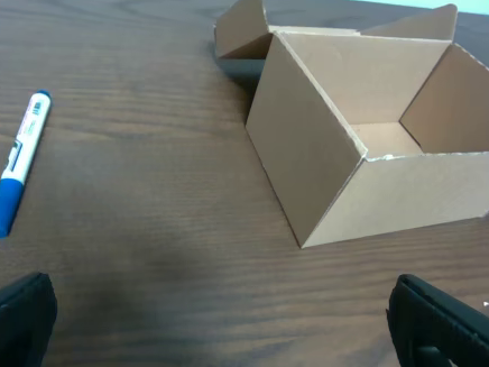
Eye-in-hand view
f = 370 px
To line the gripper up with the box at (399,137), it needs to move 0.19 metres right.
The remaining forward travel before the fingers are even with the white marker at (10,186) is 0.14 metres.
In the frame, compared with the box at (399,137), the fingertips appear lower.
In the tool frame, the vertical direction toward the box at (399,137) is down.
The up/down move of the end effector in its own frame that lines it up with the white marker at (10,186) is 0.05 metres down.
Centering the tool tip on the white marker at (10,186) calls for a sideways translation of 0.14 metres left.
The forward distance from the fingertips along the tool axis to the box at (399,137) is 0.29 metres.
